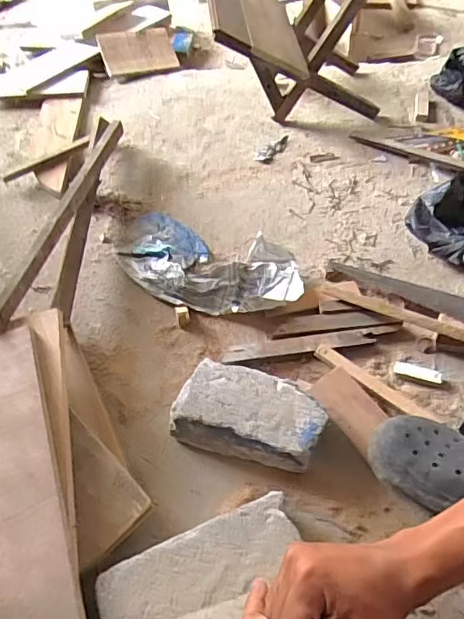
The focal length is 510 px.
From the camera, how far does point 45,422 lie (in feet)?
2.173

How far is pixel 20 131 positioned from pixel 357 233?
85.0cm

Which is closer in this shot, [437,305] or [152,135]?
[437,305]

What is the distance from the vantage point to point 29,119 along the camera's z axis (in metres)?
1.263

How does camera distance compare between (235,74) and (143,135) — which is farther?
(235,74)

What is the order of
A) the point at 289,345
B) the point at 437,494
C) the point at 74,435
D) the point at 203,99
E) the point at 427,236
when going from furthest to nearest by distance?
the point at 203,99 → the point at 427,236 → the point at 289,345 → the point at 74,435 → the point at 437,494

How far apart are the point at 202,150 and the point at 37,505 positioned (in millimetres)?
849

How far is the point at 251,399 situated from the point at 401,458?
21.0 centimetres

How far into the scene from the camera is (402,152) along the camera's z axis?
3.856 ft

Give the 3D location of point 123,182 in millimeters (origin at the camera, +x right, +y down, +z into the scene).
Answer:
(-237, -276, 1106)

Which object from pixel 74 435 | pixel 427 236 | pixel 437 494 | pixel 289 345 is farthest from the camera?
pixel 427 236

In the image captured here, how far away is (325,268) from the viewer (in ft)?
3.123

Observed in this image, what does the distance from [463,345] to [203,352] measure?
418 mm

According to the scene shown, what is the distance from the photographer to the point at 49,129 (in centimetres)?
120.1

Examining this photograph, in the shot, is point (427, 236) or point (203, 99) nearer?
point (427, 236)

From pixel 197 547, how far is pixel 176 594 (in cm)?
5.5

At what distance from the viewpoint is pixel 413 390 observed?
0.799 metres

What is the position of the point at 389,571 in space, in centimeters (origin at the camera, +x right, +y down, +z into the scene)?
(10.7, 17.8, 34.6)

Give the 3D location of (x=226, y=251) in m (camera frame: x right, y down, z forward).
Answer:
(-0.011, -0.114, 1.002)

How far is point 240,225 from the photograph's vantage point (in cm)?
102.9

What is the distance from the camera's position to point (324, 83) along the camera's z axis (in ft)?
3.867

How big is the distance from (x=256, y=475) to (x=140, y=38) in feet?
3.948

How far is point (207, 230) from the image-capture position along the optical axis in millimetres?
1015
